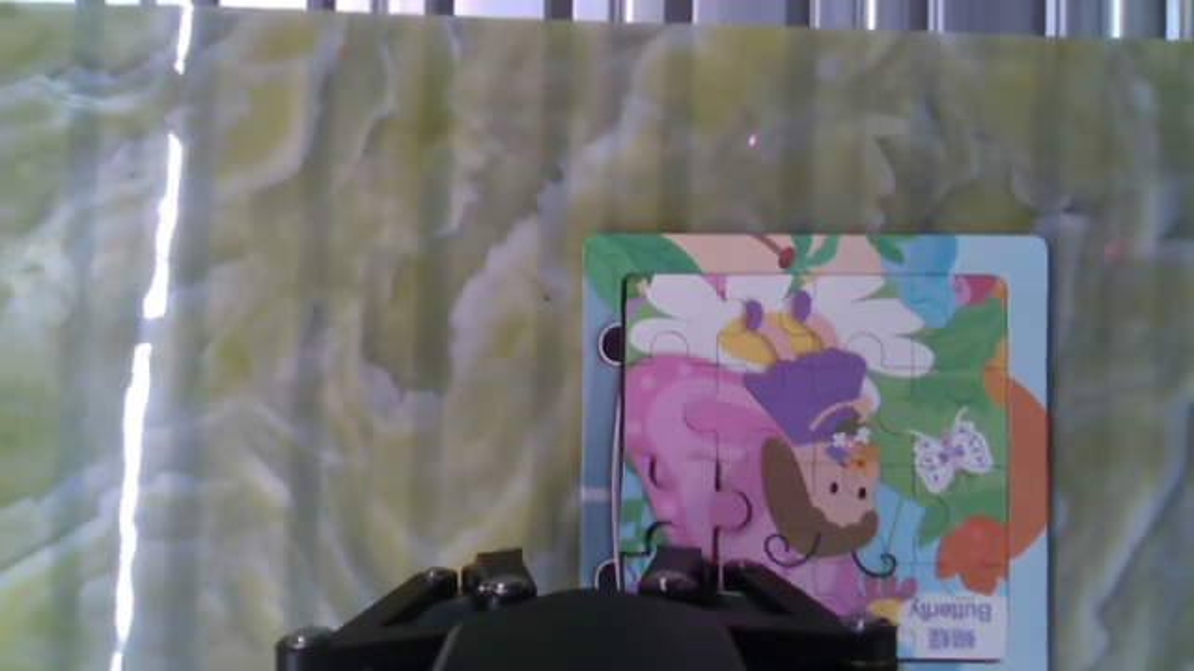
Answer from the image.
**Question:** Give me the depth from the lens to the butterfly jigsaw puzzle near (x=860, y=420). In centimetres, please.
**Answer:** 26.7 cm.

